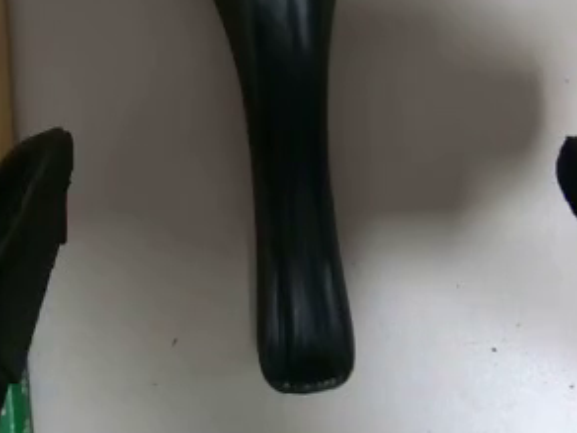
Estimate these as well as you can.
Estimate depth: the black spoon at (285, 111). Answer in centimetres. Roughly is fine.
13 centimetres
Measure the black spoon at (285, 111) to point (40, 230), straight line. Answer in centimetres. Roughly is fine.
5 centimetres
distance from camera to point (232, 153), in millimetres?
145 millimetres
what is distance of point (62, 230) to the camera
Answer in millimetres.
119 millimetres
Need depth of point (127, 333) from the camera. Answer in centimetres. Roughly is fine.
15 centimetres
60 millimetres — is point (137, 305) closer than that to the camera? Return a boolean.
false
